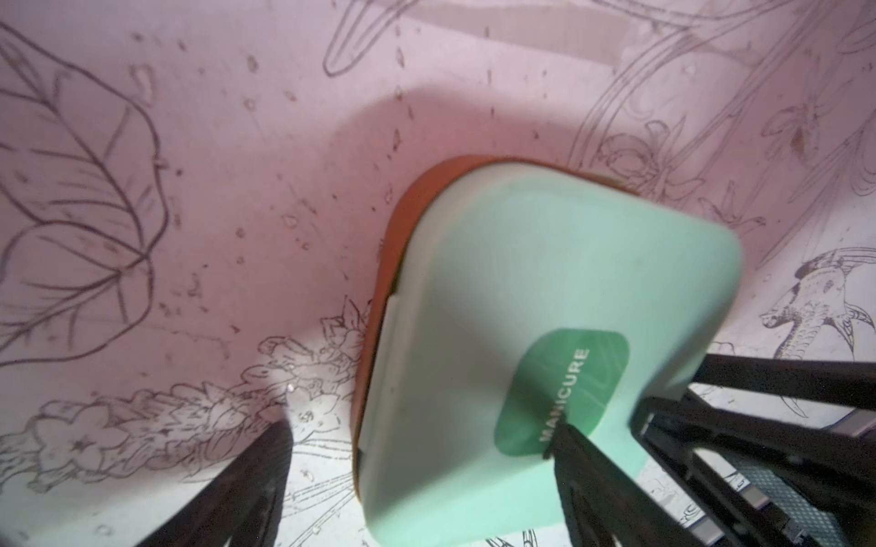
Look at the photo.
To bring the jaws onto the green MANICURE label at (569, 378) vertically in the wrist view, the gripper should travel 1 inch up.
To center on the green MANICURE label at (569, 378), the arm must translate right.
